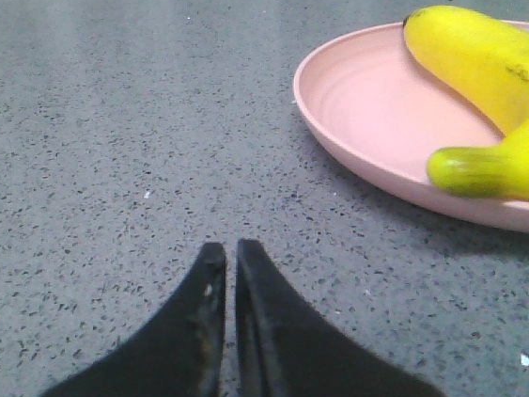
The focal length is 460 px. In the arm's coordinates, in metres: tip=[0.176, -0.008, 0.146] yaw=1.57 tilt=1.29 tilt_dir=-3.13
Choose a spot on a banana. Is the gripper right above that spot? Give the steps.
Banana: pixel (481, 71)
Where the gripper would land: (227, 384)
Offset right in the image ≈ 0.126 m
Offset up in the image ≈ 0.140 m
Image right, in the arm's axes = (cos(yaw), sin(yaw)) = (cos(1.57), sin(1.57)) = (0.001, 1.000)
Image up, in the arm's axes = (-sin(yaw), cos(yaw)) = (-1.000, 0.001)
Move = offset right × image right + offset up × image up = 0.126 × (0.001, 1.000) + 0.140 × (-1.000, 0.001) = (-0.140, 0.126) m
New position = tip + move = (0.176, -0.008) + (-0.140, 0.126) = (0.036, 0.118) m
Length of the move = √((-0.140)² + 0.126²) = 0.188 m
Lined up (within 0.02 m)? 0.188 ≥ 0.02, so no
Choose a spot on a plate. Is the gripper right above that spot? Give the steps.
Plate: pixel (368, 114)
Where the gripper would land: (227, 384)
Offset right in the image ≈ 0.081 m
Offset up in the image ≈ 0.156 m
Image right, in the arm's axes = (cos(yaw), sin(yaw)) = (cos(1.57), sin(1.57)) = (0.001, 1.000)
Image up, in the arm's axes = (-sin(yaw), cos(yaw)) = (-1.000, 0.001)
Move = offset right × image right + offset up × image up = 0.081 × (0.001, 1.000) + 0.156 × (-1.000, 0.001) = (-0.156, 0.081) m
New position = tip + move = (0.176, -0.008) + (-0.156, 0.081) = (0.020, 0.073) m
Length of the move = √((-0.156)² + 0.081²) = 0.176 m
Lined up (within 0.02 m)? 0.176 ≥ 0.02, so no
